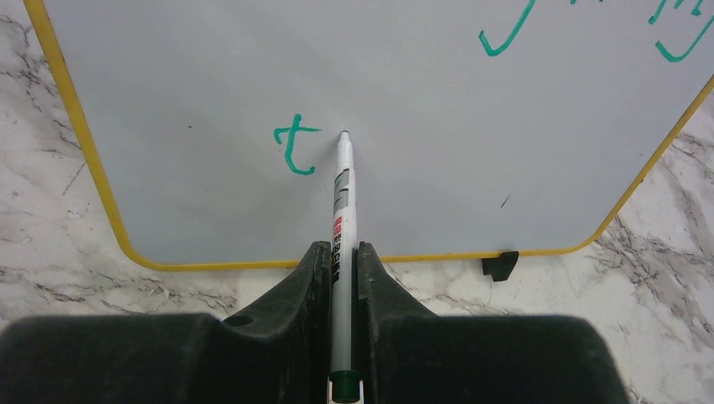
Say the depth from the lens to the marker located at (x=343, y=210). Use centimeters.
15.4 centimeters.
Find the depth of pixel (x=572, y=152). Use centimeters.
23.3 centimeters.
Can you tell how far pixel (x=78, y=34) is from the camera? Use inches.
5.8 inches.
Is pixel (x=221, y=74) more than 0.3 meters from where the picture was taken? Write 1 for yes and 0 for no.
0
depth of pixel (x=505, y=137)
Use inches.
8.5 inches.
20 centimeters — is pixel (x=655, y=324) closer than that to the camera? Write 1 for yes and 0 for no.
0
